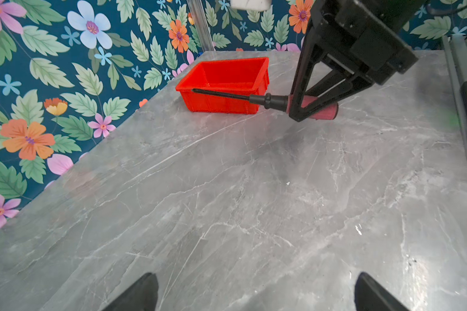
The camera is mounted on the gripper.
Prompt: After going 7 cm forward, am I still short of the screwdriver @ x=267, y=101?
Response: yep

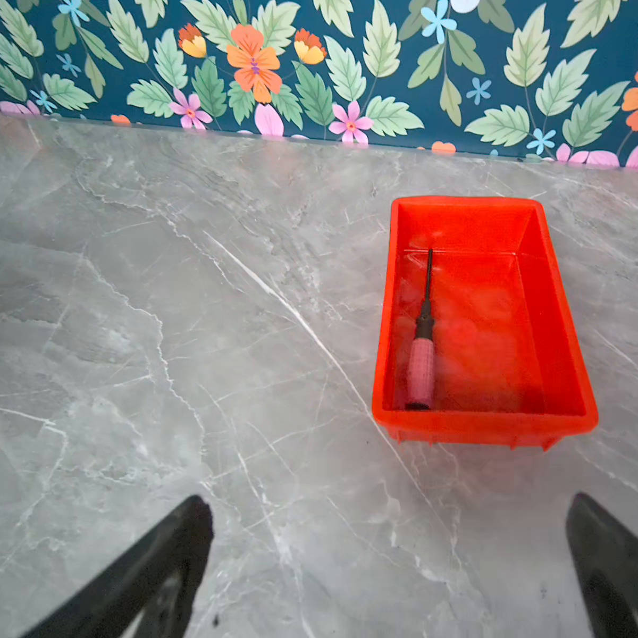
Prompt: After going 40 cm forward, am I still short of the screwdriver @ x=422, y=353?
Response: nope

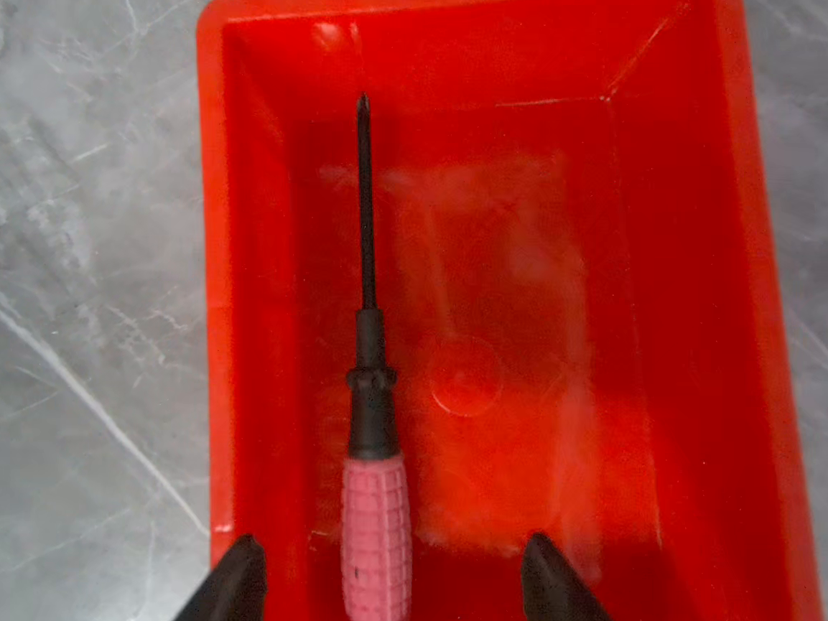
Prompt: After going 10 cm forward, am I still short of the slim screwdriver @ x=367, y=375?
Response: nope

